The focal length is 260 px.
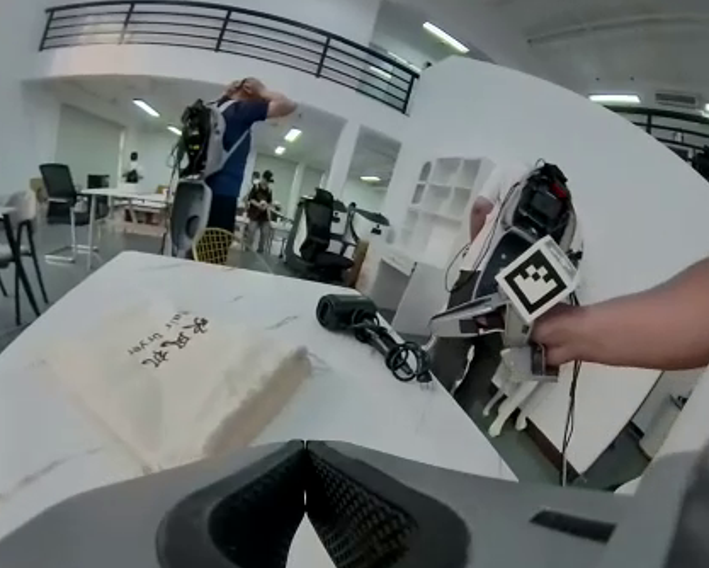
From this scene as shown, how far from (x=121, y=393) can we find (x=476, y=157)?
3068 mm

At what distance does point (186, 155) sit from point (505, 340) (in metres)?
1.776

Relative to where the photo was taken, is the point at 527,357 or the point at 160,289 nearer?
the point at 527,357

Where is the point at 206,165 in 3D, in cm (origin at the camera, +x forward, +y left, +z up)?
(127.0, 81.5, 70.8)

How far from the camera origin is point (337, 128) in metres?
4.135

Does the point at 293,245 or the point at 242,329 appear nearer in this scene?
the point at 242,329

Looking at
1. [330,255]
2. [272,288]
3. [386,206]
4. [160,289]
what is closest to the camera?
[160,289]

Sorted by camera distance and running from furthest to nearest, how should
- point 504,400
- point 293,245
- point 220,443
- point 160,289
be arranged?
point 293,245
point 504,400
point 160,289
point 220,443

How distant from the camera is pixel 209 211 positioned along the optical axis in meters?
1.406

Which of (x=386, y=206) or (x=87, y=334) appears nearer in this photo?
(x=87, y=334)

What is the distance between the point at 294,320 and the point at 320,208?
277.3cm

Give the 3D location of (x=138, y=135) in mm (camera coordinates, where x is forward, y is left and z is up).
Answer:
(4124, 4554, 3531)

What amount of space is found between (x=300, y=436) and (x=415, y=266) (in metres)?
2.356

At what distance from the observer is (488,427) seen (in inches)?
63.27

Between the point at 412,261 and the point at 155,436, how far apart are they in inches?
99.25

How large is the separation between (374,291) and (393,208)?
156.5cm

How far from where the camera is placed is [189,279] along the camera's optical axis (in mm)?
513

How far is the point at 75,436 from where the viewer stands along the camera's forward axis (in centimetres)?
12.4

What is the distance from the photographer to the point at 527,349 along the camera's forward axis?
0.300 metres

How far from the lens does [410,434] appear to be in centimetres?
32.1

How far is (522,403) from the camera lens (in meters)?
1.759

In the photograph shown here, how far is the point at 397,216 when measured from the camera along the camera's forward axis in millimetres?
3852

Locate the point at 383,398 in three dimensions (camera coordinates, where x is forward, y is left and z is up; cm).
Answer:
(37.6, -4.9, -17.5)
